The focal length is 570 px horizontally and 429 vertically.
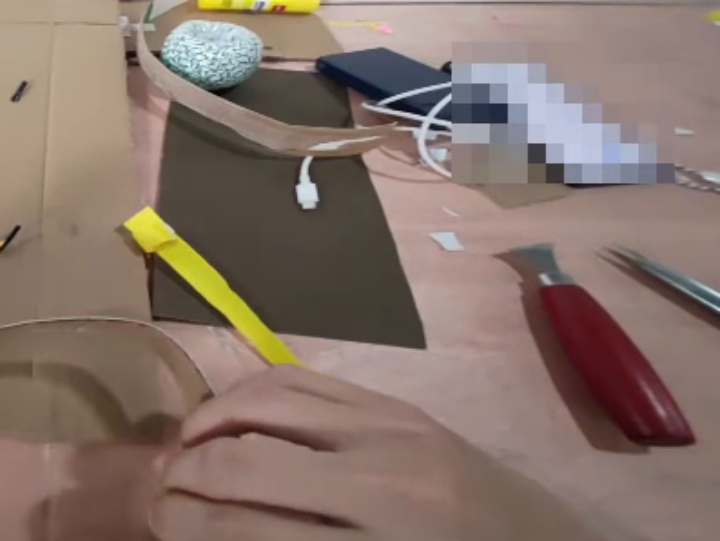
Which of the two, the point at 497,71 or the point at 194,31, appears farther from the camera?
the point at 497,71

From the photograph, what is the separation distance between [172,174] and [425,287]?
6.61 inches

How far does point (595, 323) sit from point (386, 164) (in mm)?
159

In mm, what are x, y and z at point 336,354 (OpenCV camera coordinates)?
(-14, 54, 339)

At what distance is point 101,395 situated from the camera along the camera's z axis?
0.273 metres

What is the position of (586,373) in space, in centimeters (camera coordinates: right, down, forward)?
(9.4, 5.7, 37.7)

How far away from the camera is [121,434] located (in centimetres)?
27.1

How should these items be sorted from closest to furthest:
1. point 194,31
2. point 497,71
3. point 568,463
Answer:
point 568,463, point 194,31, point 497,71

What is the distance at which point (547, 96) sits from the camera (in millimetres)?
518

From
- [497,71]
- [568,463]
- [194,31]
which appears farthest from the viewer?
[497,71]

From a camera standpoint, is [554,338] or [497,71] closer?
[554,338]

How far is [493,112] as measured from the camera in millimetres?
539

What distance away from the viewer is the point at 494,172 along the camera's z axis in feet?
1.775

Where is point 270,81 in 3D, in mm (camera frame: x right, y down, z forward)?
(-56, -200, 469)

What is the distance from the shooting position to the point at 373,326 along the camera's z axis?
0.357 metres

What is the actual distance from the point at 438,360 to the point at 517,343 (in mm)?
49

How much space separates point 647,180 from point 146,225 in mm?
363

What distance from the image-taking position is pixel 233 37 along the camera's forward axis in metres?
0.405

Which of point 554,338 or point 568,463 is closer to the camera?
point 568,463

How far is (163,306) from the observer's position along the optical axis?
0.311m

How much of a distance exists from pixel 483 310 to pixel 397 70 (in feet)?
0.823

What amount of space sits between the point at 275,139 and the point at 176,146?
0.222ft

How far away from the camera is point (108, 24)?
41.4 centimetres
